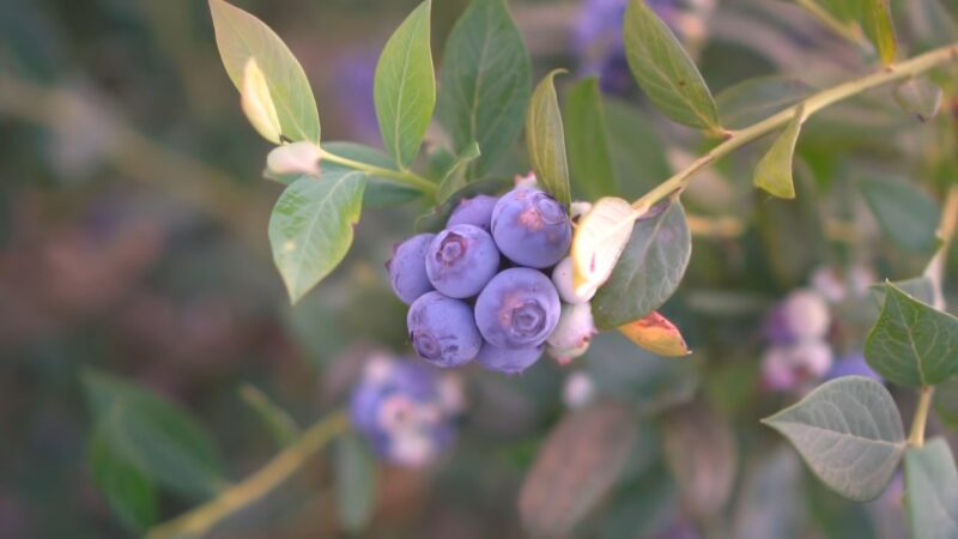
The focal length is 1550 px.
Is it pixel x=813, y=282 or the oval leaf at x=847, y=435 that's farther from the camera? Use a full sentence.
Of pixel x=813, y=282 and the oval leaf at x=847, y=435, the camera is farther from pixel x=813, y=282.
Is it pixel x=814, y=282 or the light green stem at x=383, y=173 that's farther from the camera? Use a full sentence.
Of pixel x=814, y=282 and the light green stem at x=383, y=173, the camera is farther from pixel x=814, y=282.
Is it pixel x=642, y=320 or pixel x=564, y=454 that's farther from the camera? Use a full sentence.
Of pixel x=642, y=320 and pixel x=564, y=454, the camera is farther from pixel x=564, y=454.
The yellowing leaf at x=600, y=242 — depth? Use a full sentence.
In camera coordinates, the yellowing leaf at x=600, y=242 has a depth of 24.4 cm.
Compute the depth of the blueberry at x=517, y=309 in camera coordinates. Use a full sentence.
The picture puts the blueberry at x=517, y=309 at a depth of 24.8 cm.
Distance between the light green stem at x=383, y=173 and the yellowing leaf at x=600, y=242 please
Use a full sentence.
A straight line from the light green stem at x=383, y=173 to the yellowing leaf at x=600, y=242 would be 5.0 cm long.
